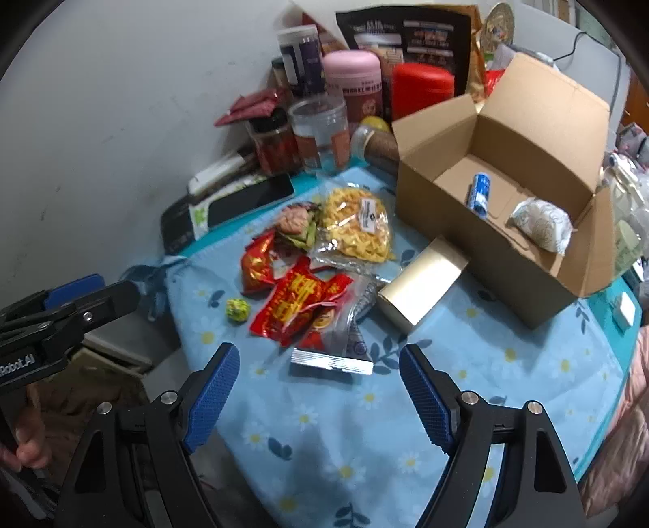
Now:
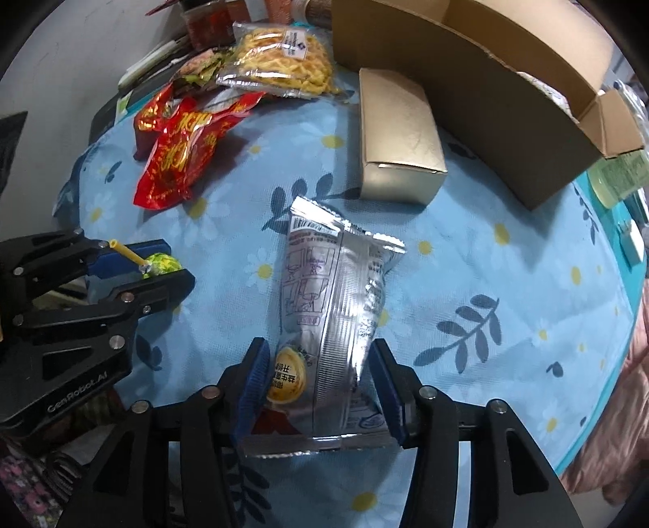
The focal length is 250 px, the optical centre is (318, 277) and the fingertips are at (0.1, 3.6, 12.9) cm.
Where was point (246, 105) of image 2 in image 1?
[340, 287]
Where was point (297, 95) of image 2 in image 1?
[368, 267]
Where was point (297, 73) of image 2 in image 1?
[369, 247]
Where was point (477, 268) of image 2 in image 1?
[493, 381]
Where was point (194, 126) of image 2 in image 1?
[302, 290]
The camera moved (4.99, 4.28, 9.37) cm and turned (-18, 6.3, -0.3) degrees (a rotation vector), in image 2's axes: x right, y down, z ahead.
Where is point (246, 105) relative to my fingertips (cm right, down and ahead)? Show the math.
Same point in image 1: (340, 287)
Lens distortion: too large to triangulate
Estimated depth ≈ 12.4 cm
Right of the camera ≈ -4.5 cm
Down from the camera ≈ -10.7 cm
Offset = (right, down, depth) - fingertips = (-4.5, -10.7, 12.4) - (0.1, 3.6, 12.9) = (-4.6, -14.3, -0.5) cm
If I closed now, would that point be between the fingertips? no
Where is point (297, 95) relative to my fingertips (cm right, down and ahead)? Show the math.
Same point in image 1: (368, 267)
Lens distortion: too large to triangulate
Estimated depth ≈ 14.9 cm
Right of the camera ≈ -1.6 cm
Down from the camera ≈ -13.5 cm
Offset = (right, down, depth) - fingertips = (-1.6, -13.5, 14.9) - (0.1, 3.6, 12.9) = (-1.7, -17.1, 2.0) cm
If I closed now, would that point be between the fingertips? no
